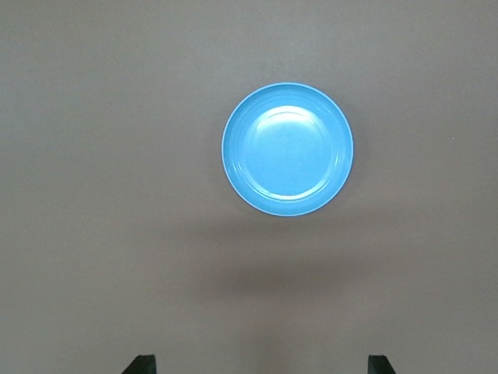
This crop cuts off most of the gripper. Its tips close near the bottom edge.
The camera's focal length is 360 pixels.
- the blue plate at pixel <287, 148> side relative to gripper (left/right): right
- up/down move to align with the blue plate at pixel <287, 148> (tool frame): up: 6 in
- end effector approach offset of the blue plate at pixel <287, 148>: 16 in
